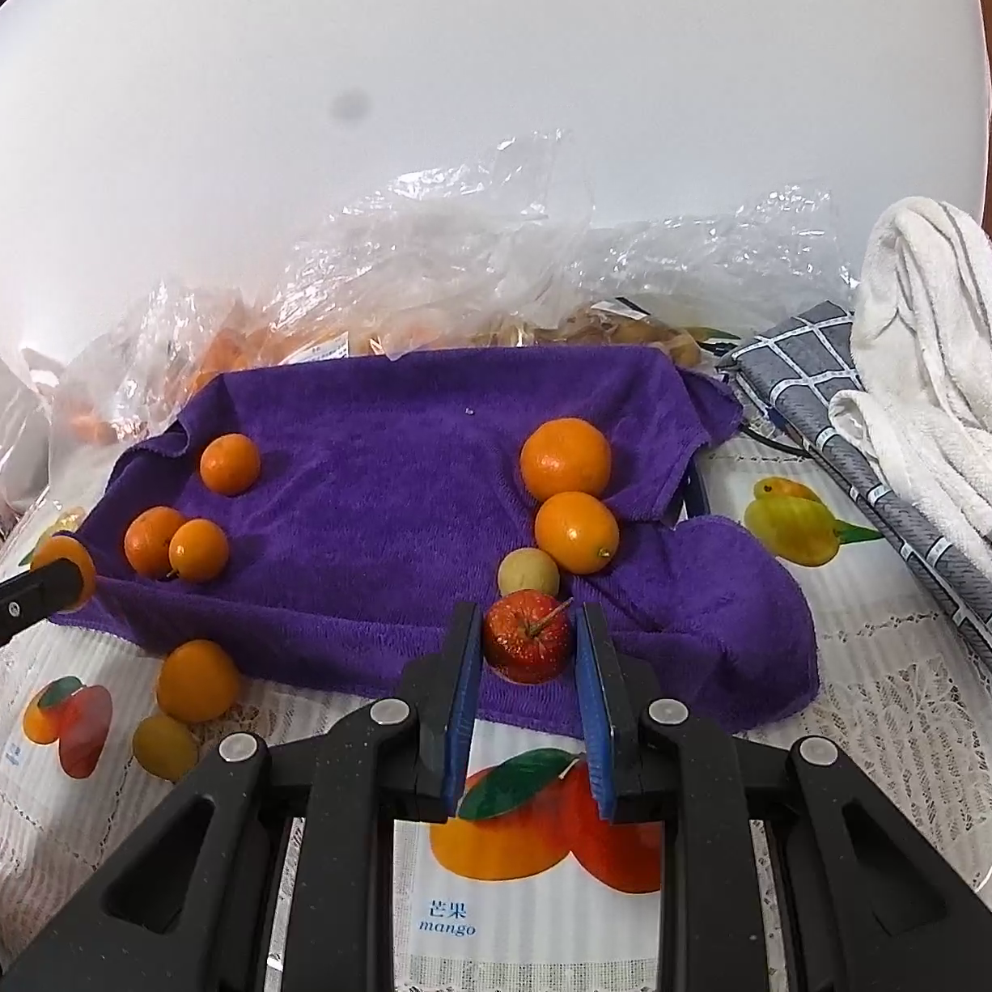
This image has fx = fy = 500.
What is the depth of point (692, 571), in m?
0.168
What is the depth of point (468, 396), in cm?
30.7
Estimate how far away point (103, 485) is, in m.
0.292
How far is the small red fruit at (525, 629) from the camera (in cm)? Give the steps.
Actual size ≈ 2.2 cm
Edge pixels: (523, 590), (530, 684)
Size in the image = √((530 - 523)² + (684 - 590)²) = 94 px
Depth = focal length × actual size / size in the image = 500 × 2.2 / 94 = 11.7 cm
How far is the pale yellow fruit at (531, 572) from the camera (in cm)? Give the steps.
Actual size ≈ 2.3 cm
Edge pixels: (497, 572), (559, 572)
Size in the image = 559 - 497 = 62 px
Depth = focal length × actual size / size in the image = 500 × 2.3 / 62 = 18.5 cm
